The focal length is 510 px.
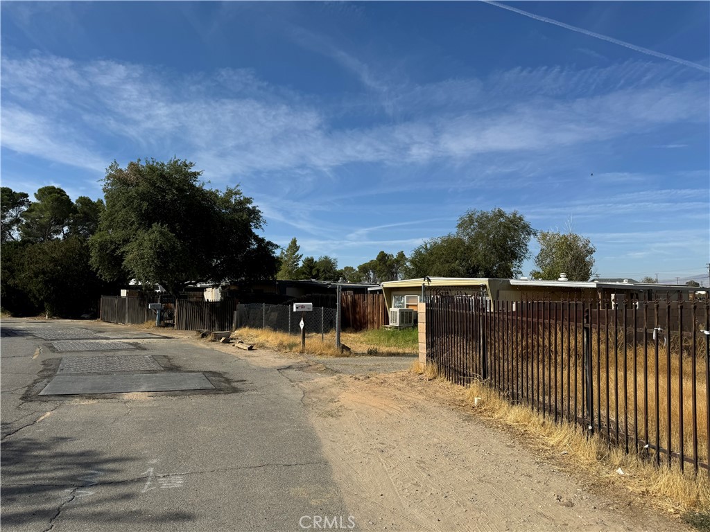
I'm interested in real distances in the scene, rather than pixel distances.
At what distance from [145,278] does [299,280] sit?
46.8 ft

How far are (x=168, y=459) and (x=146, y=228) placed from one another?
986 inches

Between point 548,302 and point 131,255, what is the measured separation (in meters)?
24.3

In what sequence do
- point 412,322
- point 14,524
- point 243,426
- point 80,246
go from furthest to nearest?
point 80,246 → point 412,322 → point 243,426 → point 14,524

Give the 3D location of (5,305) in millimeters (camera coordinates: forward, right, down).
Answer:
(46969, -32041, 3588)

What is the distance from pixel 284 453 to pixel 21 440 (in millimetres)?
3350

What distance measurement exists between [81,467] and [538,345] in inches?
226

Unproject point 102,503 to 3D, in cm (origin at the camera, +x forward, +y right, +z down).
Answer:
(441, -218, 205)

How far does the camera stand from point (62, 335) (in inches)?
893

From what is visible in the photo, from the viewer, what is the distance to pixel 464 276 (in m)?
46.8

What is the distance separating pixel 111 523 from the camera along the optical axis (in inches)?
159

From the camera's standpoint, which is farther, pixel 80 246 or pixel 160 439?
pixel 80 246

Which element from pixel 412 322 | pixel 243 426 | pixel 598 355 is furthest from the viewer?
pixel 412 322

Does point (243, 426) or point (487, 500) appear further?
point (243, 426)

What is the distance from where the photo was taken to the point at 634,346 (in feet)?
16.7

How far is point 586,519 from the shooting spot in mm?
4148

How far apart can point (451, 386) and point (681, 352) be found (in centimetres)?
566

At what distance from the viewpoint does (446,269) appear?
4647cm

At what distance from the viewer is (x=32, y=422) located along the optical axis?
7312mm

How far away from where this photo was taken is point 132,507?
435cm

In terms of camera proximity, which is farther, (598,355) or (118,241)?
(118,241)

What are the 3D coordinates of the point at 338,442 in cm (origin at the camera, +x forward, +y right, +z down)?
(645, -20, 223)

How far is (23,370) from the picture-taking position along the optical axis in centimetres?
1217
